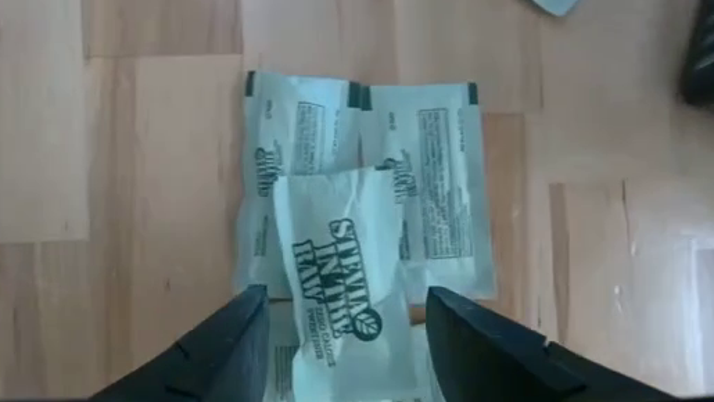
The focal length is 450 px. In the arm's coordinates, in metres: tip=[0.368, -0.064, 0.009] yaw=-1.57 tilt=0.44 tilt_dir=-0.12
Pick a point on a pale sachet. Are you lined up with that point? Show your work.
Pale sachet: at (338, 219)
Going straight down, the gripper lands at: (347, 297)
Error right in the picture ~ -0.003 m
Error up in the picture ~ 0.021 m
Picture right, in the arm's axes = (cos(yaw), sin(yaw)) = (cos(-1.57), sin(-1.57)) = (0.001, -1.000)
Picture up, in the arm's axes = (-sin(yaw), cos(yaw)) = (1.000, 0.001)
Move = error right * picture right + error up * picture up = -0.003 * (0.001, -1.000) + 0.021 * (1.000, 0.001) = (0.021, 0.003) m
Target = tip + move = (0.368, -0.064) + (0.021, 0.003) = (0.389, -0.061) m
Distance to move = sqrt(0.021**2 + 0.003**2) = 0.021 m
Lined up (within 0.02 m)? 0.021 >= 0.02, so no
